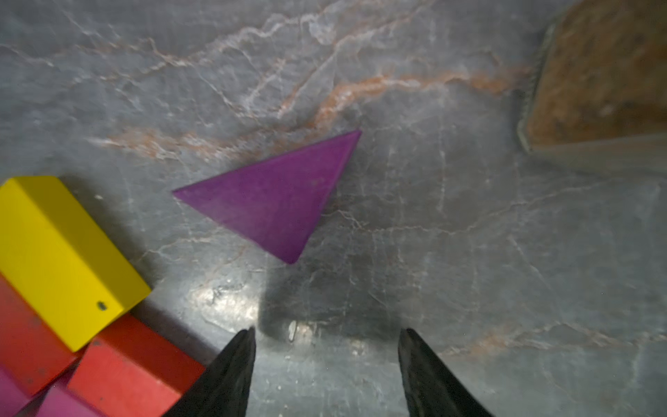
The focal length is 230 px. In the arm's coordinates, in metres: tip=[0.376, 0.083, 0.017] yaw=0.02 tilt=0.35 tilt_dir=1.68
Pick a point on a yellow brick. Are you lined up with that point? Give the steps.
Yellow brick: pixel (60, 260)
Spot straight below the gripper: (328, 328)
Gap right in the image ≈ -0.101 m
Gap up in the image ≈ 0.032 m
Image right, in the arm's axes = (cos(yaw), sin(yaw)) = (cos(0.02), sin(0.02)) = (1.000, 0.020)
Image up, in the arm's axes = (-sin(yaw), cos(yaw)) = (-0.020, 1.000)
Move = gap right · image right + gap up · image up = -0.101 · (1.000, 0.020) + 0.032 · (-0.020, 1.000) = (-0.102, 0.030) m
Target = tip + move = (0.376, 0.083) + (-0.102, 0.030) = (0.274, 0.113) m
Distance to move = √((-0.102)² + 0.030²) = 0.106 m
Lined up (within 0.02 m)? 0.106 ≥ 0.02, so no
